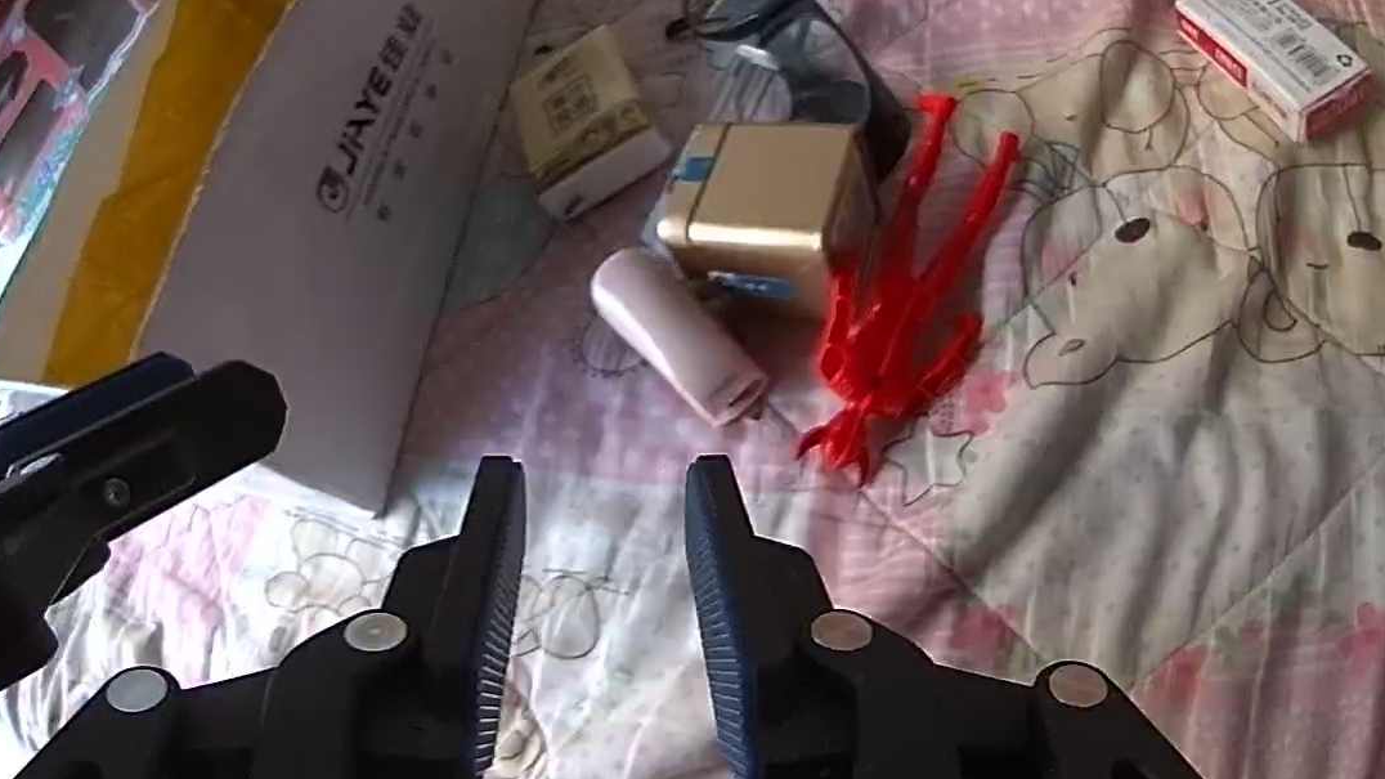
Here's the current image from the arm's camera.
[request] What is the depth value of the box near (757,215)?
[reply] That's 0.221 m.
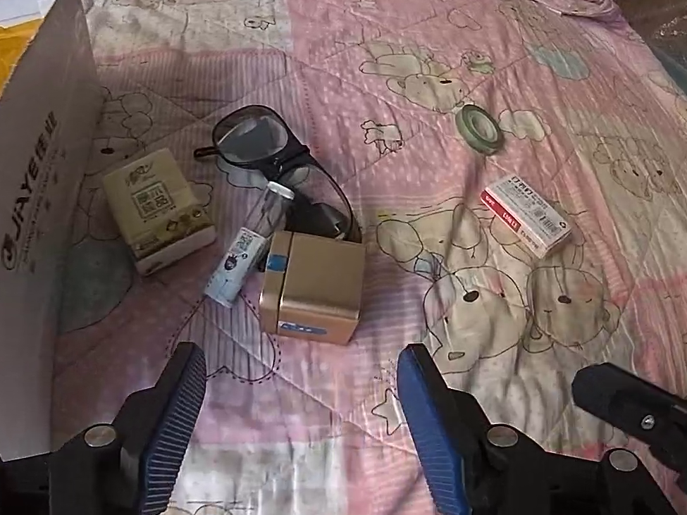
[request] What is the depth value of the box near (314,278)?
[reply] That's 0.222 m.
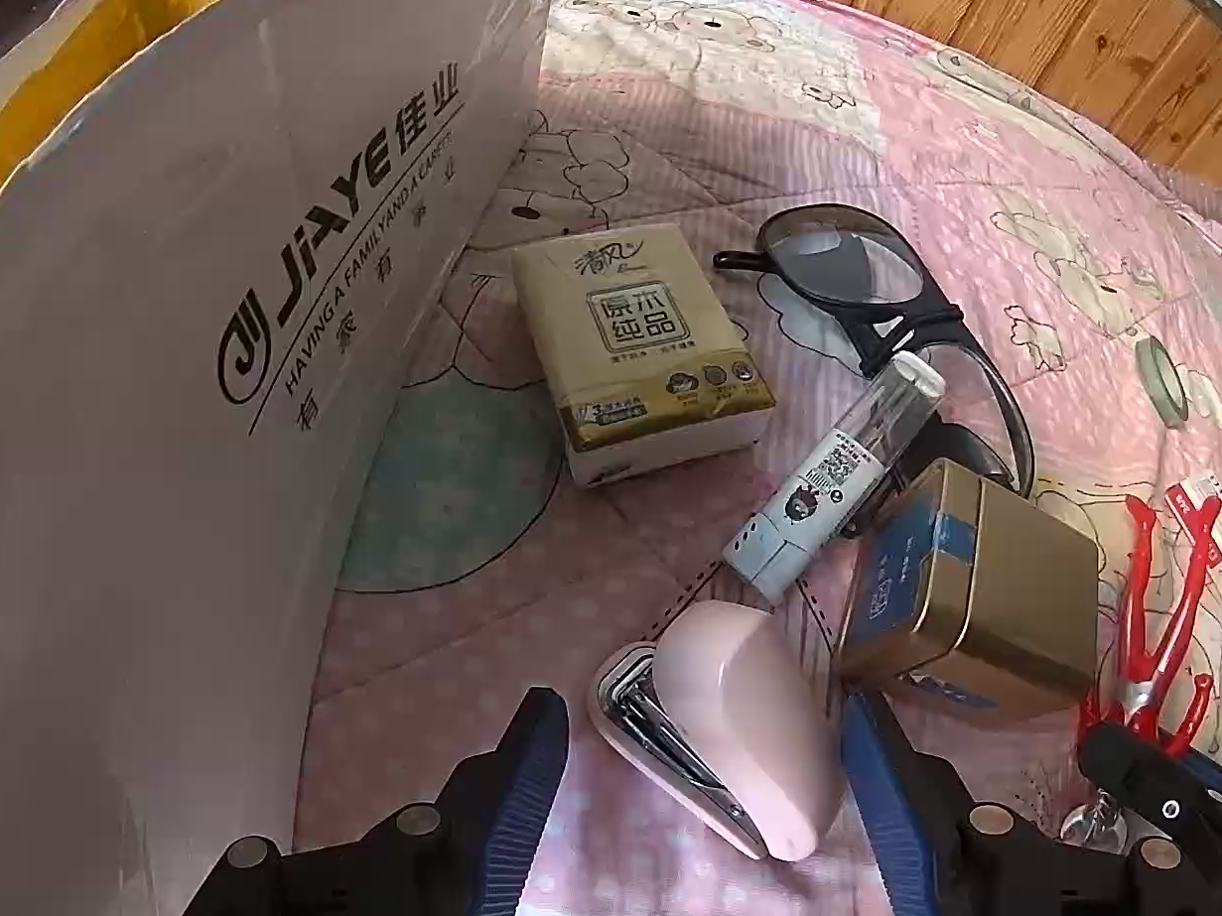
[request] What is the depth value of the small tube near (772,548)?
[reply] That's 0.154 m.
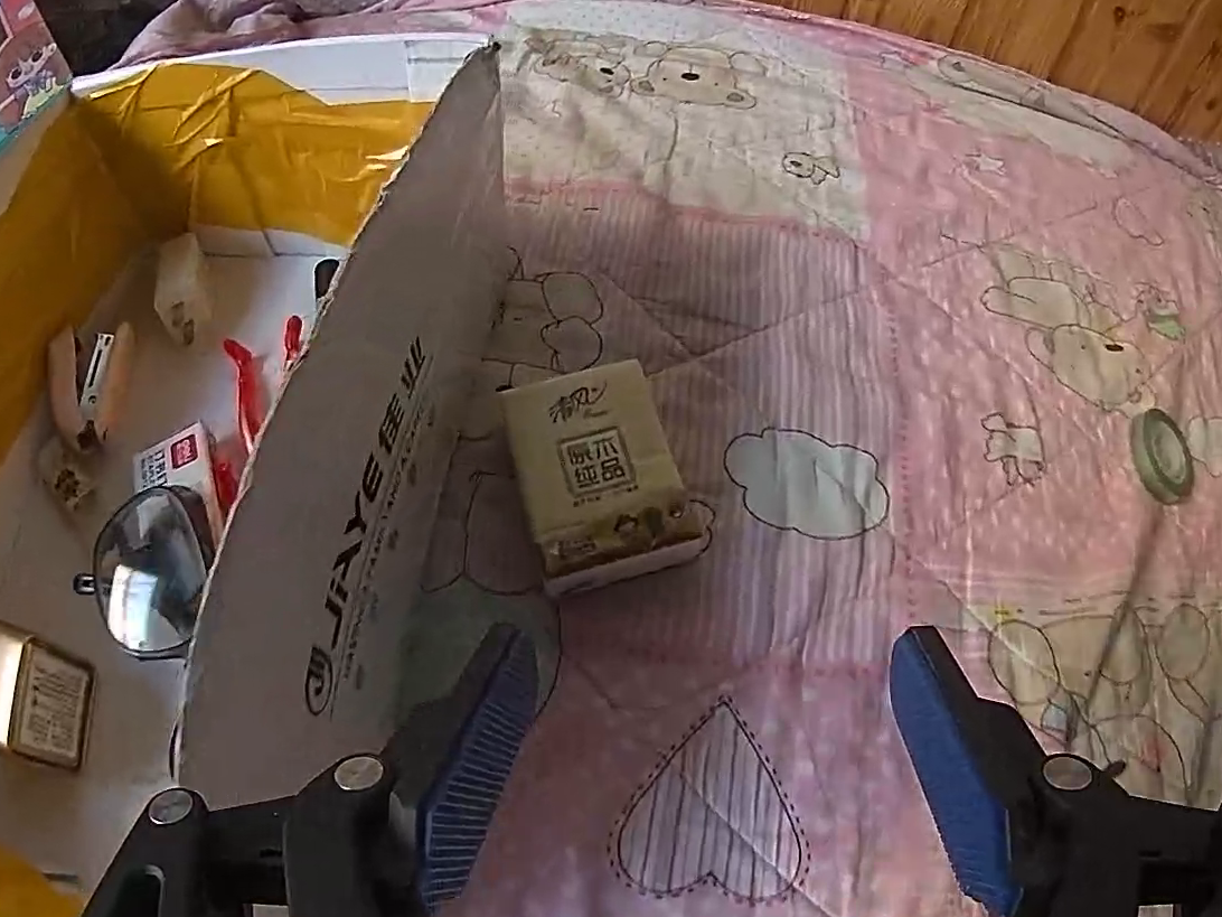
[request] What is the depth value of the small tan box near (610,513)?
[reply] That's 0.222 m.
